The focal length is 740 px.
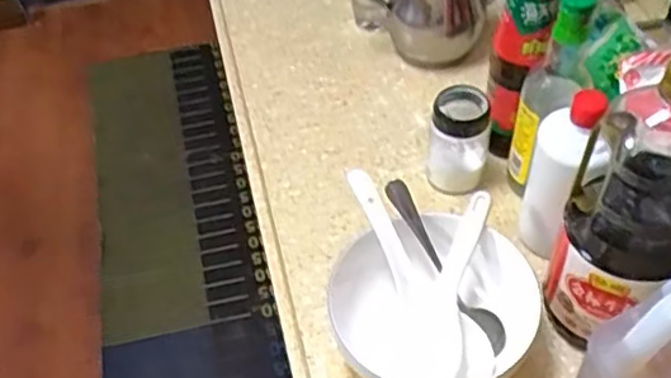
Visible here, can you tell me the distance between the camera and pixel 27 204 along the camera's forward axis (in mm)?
1932

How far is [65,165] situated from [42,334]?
537 millimetres

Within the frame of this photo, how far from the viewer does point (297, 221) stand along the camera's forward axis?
0.811 meters

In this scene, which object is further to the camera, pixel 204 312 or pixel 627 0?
pixel 204 312

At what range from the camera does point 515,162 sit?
31.48 inches

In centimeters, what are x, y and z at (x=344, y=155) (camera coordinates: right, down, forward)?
(1.0, -3.9, 87.0)

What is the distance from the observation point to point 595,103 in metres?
0.629

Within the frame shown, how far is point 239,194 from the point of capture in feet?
6.334

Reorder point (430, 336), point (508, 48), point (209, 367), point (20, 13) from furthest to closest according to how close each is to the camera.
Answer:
point (20, 13)
point (209, 367)
point (508, 48)
point (430, 336)

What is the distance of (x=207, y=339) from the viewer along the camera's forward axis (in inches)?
65.83

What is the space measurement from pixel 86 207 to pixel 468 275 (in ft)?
4.784

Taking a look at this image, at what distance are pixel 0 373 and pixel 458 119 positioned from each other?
1288mm

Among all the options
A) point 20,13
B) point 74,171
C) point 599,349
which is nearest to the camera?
point 599,349

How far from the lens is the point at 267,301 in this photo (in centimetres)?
171.6

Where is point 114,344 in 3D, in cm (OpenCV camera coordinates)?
(-48.6, 34.3, 165.0)

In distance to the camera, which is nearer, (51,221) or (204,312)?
(204,312)

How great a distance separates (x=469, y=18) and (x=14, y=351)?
1266 mm

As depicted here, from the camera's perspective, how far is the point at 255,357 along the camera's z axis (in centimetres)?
163.3

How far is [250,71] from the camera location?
0.977m

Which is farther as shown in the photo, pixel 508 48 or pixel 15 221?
pixel 15 221

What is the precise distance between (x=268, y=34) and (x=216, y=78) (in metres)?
1.188

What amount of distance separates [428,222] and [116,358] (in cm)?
113.2

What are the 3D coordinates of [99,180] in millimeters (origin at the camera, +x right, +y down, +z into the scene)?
(-627, -22, 1999)
